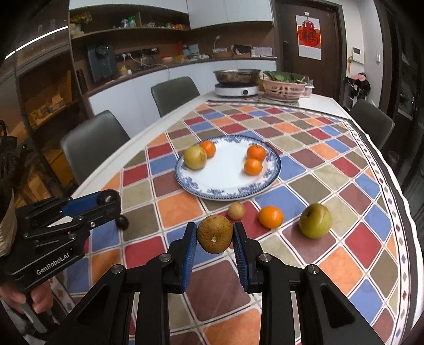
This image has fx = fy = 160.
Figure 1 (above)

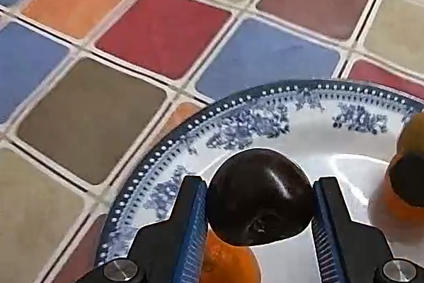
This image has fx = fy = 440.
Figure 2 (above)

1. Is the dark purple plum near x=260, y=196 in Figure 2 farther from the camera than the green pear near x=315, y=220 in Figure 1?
No
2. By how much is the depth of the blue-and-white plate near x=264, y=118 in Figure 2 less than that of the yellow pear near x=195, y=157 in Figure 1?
9.0 centimetres
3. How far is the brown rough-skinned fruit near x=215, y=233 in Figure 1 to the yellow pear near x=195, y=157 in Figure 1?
22.7 centimetres
